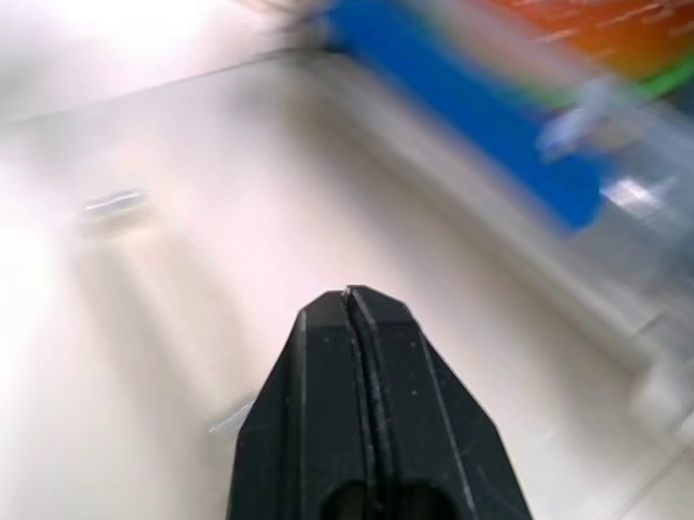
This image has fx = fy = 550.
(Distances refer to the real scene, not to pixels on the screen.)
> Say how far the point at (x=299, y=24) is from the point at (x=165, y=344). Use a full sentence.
As the crow flies, the point at (x=299, y=24) to the point at (x=165, y=344) is 17 centimetres.
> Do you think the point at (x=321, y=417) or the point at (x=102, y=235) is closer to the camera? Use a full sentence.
In the comparison between the point at (x=321, y=417) and the point at (x=102, y=235), the closer to the camera is the point at (x=321, y=417).
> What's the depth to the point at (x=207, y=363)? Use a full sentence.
The camera sees the point at (x=207, y=363) at a depth of 18 centimetres.
